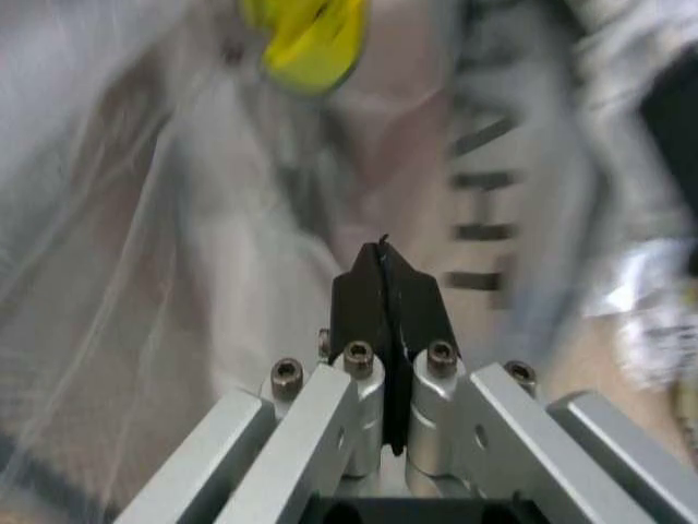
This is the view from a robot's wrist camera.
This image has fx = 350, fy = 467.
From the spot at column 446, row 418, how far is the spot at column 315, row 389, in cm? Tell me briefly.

approx 3.5 cm

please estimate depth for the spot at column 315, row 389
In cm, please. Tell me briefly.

Maybe 7.6 cm.

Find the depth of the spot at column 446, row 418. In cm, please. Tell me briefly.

Estimated at 8.7 cm.

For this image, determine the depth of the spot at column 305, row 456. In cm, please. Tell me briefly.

I'd estimate 6.2 cm.

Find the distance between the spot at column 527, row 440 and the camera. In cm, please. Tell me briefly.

It's 6.2 cm away.

